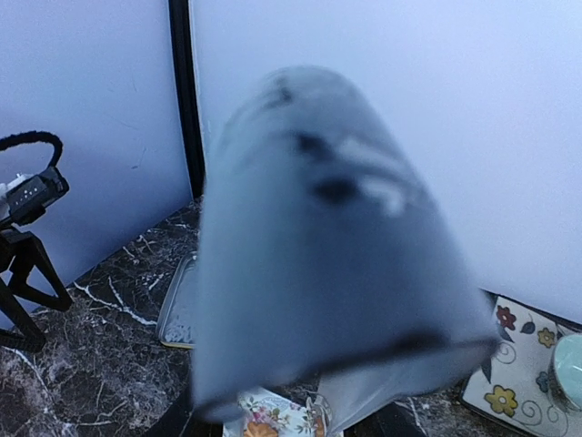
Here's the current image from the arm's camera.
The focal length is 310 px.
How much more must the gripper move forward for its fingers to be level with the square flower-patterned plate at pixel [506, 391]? Around 97 millimeters forward.
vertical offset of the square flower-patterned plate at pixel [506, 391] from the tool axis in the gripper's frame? It's 224 millimeters down.
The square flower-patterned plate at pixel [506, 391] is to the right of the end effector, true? yes
